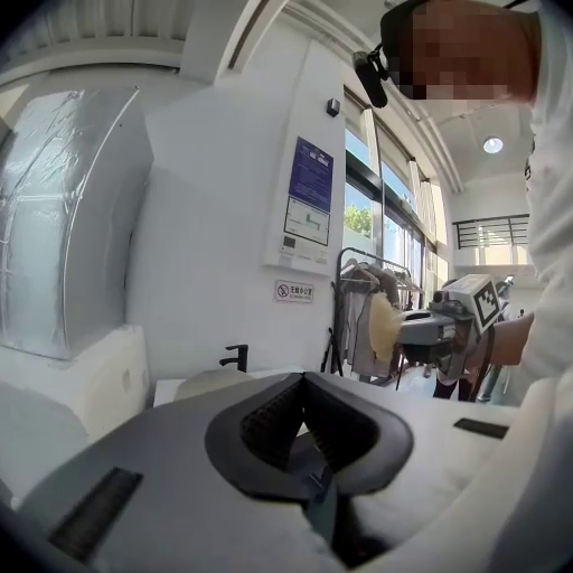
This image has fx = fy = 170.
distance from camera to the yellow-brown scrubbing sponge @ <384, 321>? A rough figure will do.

approx. 0.21 m

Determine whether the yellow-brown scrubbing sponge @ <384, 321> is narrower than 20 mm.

no

